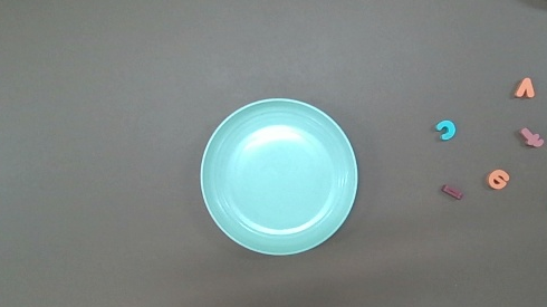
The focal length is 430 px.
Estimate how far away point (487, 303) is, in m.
0.592
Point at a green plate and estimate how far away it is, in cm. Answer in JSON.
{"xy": [279, 166], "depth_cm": 56.0}
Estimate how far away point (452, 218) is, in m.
0.577
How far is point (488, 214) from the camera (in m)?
0.576
